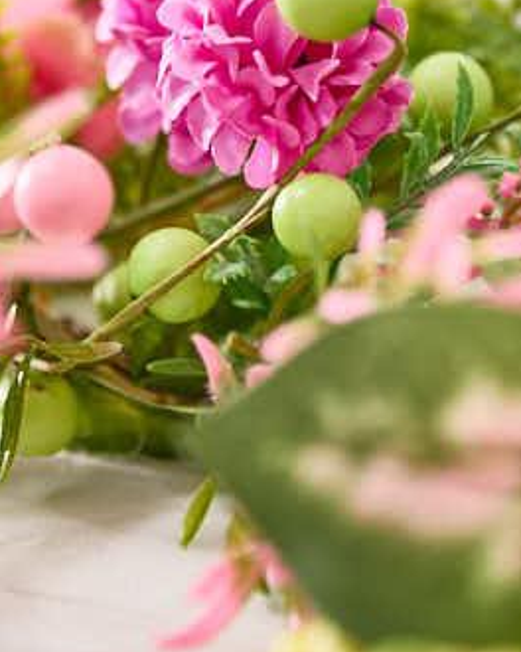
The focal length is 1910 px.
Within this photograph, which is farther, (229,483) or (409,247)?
(409,247)

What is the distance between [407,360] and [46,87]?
295mm

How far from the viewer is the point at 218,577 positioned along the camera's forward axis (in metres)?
0.35

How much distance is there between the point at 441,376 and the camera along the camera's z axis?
0.92 ft

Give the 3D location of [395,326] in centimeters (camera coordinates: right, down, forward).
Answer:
(2, 0, 29)

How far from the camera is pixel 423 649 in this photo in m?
0.28

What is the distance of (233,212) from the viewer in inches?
20.8

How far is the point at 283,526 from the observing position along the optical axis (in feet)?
0.94

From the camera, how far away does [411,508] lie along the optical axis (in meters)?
0.28

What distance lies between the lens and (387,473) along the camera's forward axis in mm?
279

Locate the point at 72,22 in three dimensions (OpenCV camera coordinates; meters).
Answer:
(-0.06, -0.09, 0.55)

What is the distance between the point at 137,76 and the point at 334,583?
8.5 inches

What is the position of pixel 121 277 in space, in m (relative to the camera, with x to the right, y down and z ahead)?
(-0.03, -0.01, 0.48)

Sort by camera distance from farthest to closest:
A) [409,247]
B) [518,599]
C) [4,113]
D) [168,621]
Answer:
1. [4,113]
2. [168,621]
3. [409,247]
4. [518,599]

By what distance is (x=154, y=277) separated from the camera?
436mm

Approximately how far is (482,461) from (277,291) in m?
0.17

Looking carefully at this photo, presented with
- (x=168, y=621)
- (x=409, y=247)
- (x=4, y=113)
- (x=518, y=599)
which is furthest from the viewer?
(x=4, y=113)

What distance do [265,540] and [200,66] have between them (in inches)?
6.1

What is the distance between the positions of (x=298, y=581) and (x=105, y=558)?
0.17m

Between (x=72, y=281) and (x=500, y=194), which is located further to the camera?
(x=72, y=281)

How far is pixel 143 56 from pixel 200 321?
0.07 m

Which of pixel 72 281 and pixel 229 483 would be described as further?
pixel 72 281

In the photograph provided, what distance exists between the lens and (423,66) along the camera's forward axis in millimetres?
469
